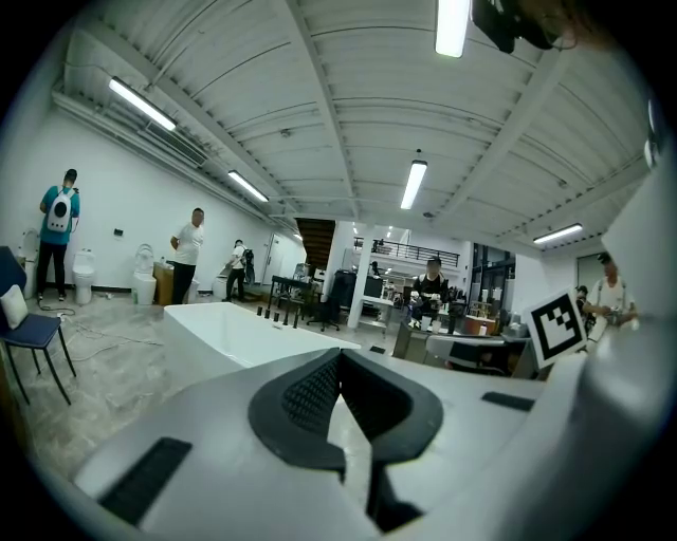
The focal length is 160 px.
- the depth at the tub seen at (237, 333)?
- 1.43 meters
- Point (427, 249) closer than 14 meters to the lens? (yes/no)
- yes
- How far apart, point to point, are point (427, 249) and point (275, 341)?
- 6.38 meters
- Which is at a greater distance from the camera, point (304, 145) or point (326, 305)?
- point (326, 305)
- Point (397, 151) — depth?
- 1.85 meters
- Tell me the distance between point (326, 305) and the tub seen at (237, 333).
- 2.39 meters
